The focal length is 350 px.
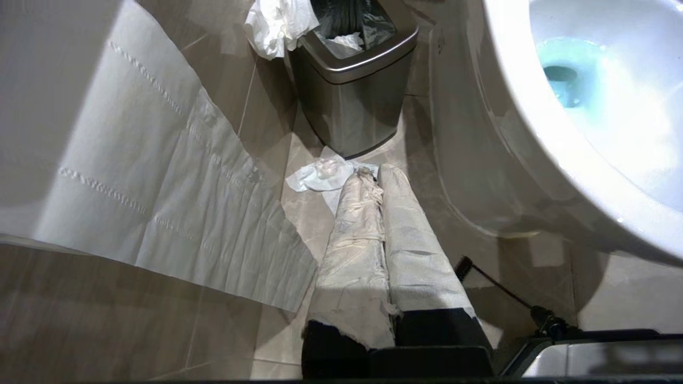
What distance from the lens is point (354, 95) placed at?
59.9 centimetres

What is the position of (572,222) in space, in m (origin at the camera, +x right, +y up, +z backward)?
(0.251, -0.027, -0.379)

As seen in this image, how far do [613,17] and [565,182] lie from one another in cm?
37.2

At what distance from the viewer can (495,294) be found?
0.71 metres

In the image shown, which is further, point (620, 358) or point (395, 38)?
point (395, 38)

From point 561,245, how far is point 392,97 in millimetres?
483

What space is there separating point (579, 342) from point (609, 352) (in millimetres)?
32

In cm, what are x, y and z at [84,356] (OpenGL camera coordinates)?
(-19.4, -12.0, -26.1)

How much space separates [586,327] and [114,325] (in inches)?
31.42

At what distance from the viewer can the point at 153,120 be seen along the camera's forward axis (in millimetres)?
158

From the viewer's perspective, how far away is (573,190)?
1.052 ft

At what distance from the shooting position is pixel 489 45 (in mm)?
387

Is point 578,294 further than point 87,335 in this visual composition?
Yes

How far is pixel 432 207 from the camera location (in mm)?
783

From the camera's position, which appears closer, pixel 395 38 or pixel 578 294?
pixel 395 38

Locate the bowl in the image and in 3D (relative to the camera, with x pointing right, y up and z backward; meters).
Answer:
[534,117], at (0.189, 0.079, -0.342)

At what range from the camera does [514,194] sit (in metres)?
0.59

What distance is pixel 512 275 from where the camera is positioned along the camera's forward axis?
728 millimetres
